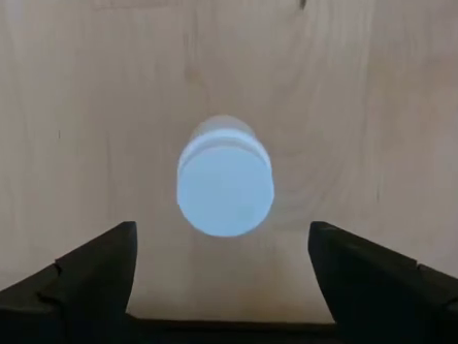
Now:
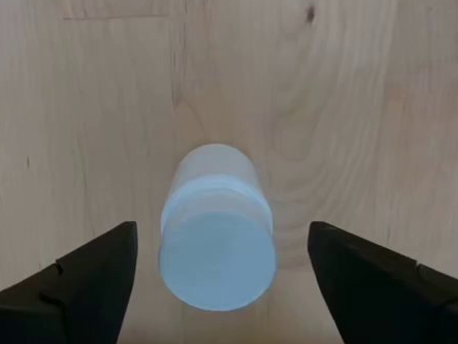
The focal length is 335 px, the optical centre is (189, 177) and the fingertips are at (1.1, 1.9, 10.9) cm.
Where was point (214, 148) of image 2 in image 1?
[221, 117]
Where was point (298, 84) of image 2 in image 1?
[294, 64]
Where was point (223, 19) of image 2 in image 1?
[228, 7]
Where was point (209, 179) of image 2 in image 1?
[219, 131]
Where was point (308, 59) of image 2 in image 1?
[302, 41]
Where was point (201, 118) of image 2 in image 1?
[210, 93]
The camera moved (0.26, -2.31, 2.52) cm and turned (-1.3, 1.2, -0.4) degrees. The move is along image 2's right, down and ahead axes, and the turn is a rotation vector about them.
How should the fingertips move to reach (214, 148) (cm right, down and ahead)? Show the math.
Same point in image 1: (221, 117)
Lens distortion: small
Corrected for the turn = (221, 117) rotated by (1.3, -1.2, 0.4) degrees = (215, 109)
Disparity in y = 109 − 148 = -39 px
Pixels from centre = 109 − 177 = -68 px
Depth = (focal length × move down − pixels from centre × move ahead) / disparity = (335 × (-2.31) − (-68) × 2.52) / (-39) = (-773.85 − (-171.36)) / (-39) = -602.49 / (-39) = 15.4 cm
Right of the camera = (x − centre x) × depth / focal length = (214 − 189) × 15.4 / 335 = 1.1 cm
Down from the camera = (y − centre y) × depth / focal length = (148 − 177) × 15.4 / 335 = -1.3 cm
From the fingertips = (right, down, depth) − fingertips = (1.1, -1.3, 15.4) − (1.1, 1.9, 10.9) = (0.0, -3.2, 4.5) cm
Would the fingertips close on that exact spot? no
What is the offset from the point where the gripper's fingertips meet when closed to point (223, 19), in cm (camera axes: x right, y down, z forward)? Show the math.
Same point in image 1: (228, 7)
Lens distortion: small
Corrected for the turn = (228, 7) rotated by (1.3, -1.2, 0.4) degrees = (223, -2)
Disparity in y = -2 − 19 = -21 px
Pixels from centre = -2 − 177 = -179 px
Depth = (focal length × move down − pixels from centre × move ahead) / disparity = (335 × (-2.31) − (-179) × 2.52) / (-21) = (-773.85 − (-451.08)) / (-21) = -322.77 / (-21) = 15.4 cm
Right of the camera = (x − centre x) × depth / focal length = (223 − 189) × 15.4 / 335 = 1.6 cm
Down from the camera = (y − centre y) × depth / focal length = (19 − 177) × 15.4 / 335 = -7.3 cm
From the fingertips = (right, down, depth) − fingertips = (1.6, -7.3, 15.4) − (1.1, 1.9, 10.9) = (0.5, -9.2, 4.5) cm
Would the fingertips close on that exact spot? no
